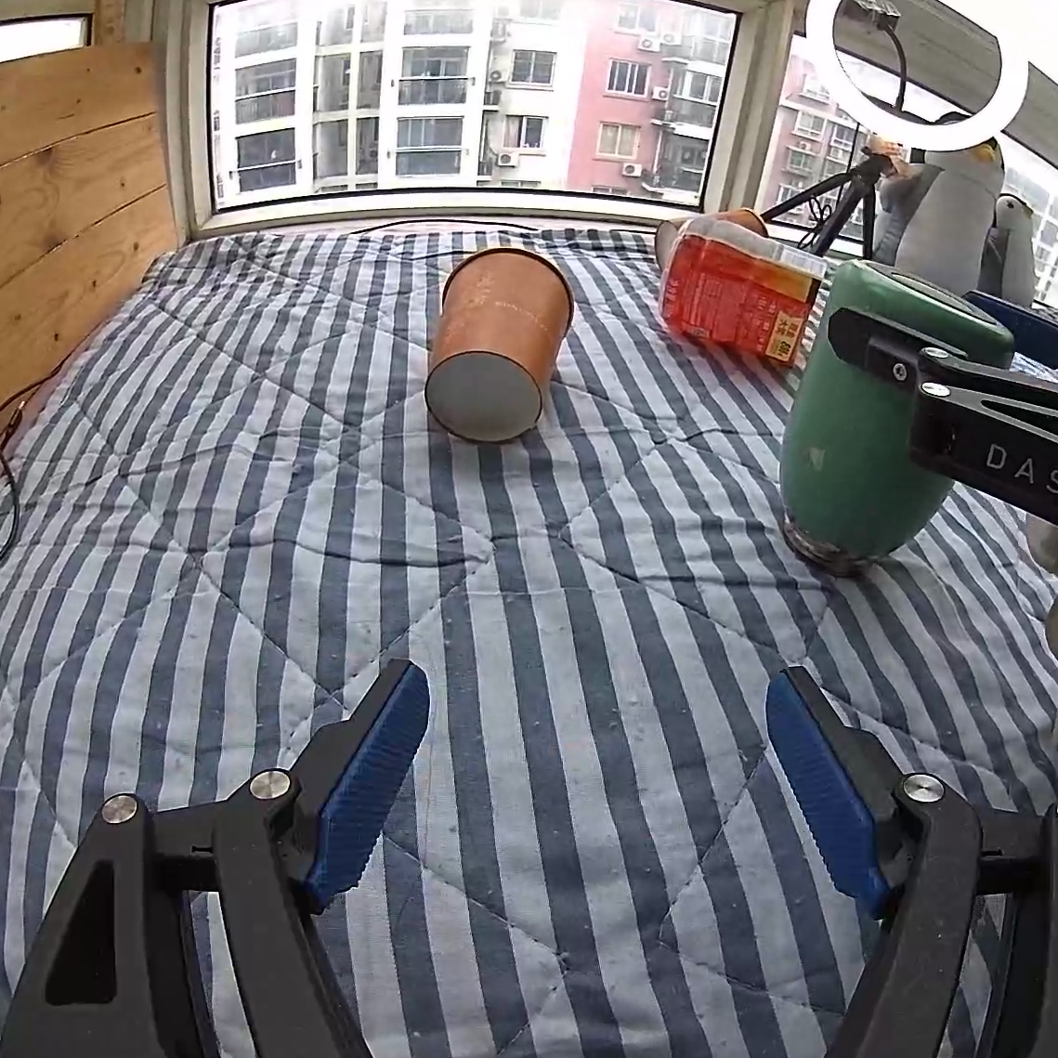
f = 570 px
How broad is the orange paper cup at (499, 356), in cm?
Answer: About 5.8 centimetres.
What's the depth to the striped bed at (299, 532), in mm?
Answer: About 204 millimetres.
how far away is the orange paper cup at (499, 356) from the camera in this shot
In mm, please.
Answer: That's 229 millimetres.
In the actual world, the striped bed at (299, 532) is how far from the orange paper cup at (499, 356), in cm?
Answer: The distance is about 10.9 centimetres.
